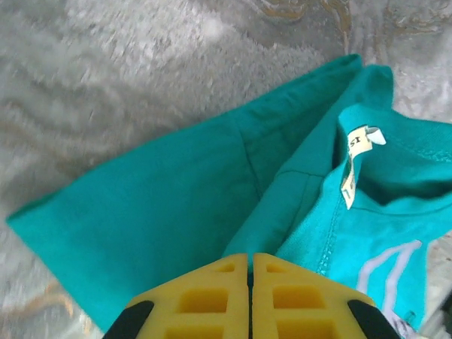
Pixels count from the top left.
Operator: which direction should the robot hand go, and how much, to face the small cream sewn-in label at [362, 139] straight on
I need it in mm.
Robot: 49 right, then 24 up
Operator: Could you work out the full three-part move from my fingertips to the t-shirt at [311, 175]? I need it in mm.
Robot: 24 right, then 18 up, then 30 forward
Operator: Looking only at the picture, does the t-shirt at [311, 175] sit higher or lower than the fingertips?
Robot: higher
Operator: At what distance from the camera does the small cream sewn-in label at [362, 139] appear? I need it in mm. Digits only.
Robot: 128
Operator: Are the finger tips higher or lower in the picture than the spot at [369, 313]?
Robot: higher
